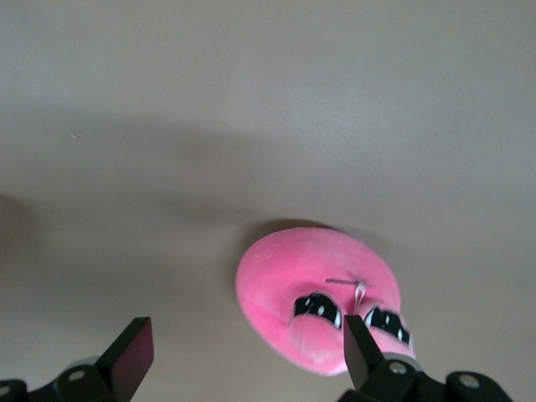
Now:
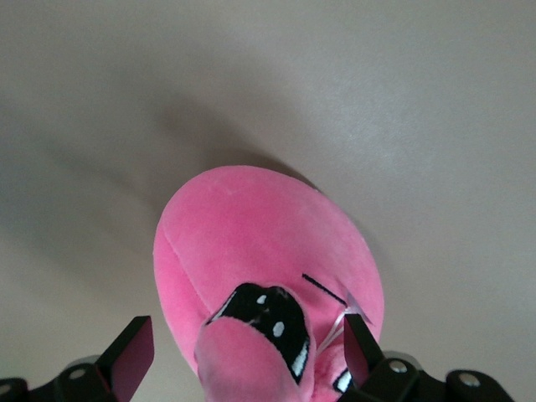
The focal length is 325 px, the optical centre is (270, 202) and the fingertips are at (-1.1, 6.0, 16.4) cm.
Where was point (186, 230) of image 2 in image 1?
[256, 289]
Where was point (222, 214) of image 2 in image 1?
[270, 271]
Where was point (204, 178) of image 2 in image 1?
[249, 255]
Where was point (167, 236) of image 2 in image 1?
[247, 297]
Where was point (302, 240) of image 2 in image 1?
[317, 262]
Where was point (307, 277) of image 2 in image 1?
[329, 280]
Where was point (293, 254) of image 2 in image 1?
[315, 272]
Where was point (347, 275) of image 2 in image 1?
[352, 267]
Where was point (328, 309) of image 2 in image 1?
[348, 291]
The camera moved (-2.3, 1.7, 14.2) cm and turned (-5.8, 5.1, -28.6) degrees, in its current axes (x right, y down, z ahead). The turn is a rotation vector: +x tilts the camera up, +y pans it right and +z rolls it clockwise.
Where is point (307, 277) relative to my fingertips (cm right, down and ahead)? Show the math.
Same point in image 1: (329, 280)
Lens distortion: small
With the camera's turn undone = (329, 280) rotated by (5.8, -5.1, 28.6) degrees = (265, 258)
Parallax in x = 265 - 307 = -42 px
Pixels from centre = 265 - 270 = -5 px
Depth = (focal length · move right - pixels from centre · move ahead) / parallax = (325 · (-2.3) - (-5) · 14.2) / (-42) = (-747.5 - (-71)) / (-42) = -676.5 / (-42) = 16.1 cm
Right of the camera = (x - centre x) · depth / focal length = (307 - 270) · 16.1 / 325 = 1.8 cm
Down from the camera = (y - centre y) · depth / focal length = (277 - 202) · 16.1 / 325 = 3.7 cm
Offset = (right, down, depth) - fingertips = (1.8, 3.7, 16.1) - (-1.1, 6.0, 16.4) = (2.9, -2.3, -0.3) cm
Would the fingertips close on that exact spot? no
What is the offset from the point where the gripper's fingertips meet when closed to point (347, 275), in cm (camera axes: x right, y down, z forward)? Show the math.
Same point in image 1: (352, 267)
Lens distortion: small
With the camera's turn undone = (352, 267) rotated by (5.8, -5.1, 28.6) degrees = (290, 257)
Parallax in x = 290 - 347 = -57 px
Pixels from centre = 290 - 270 = 20 px
Depth = (focal length · move right - pixels from centre · move ahead) / parallax = (325 · (-2.3) - 20 · 14.2) / (-57) = (-747.5 - 284) / (-57) = -1031.5 / (-57) = 18.1 cm
Right of the camera = (x - centre x) · depth / focal length = (347 - 270) · 18.1 / 325 = 4.3 cm
Down from the camera = (y - centre y) · depth / focal length = (275 - 202) · 18.1 / 325 = 4.1 cm
Offset = (right, down, depth) - fingertips = (4.3, 4.1, 18.1) - (-1.1, 6.0, 16.4) = (5.4, -1.9, 1.7) cm
Would the fingertips close on that exact spot? no
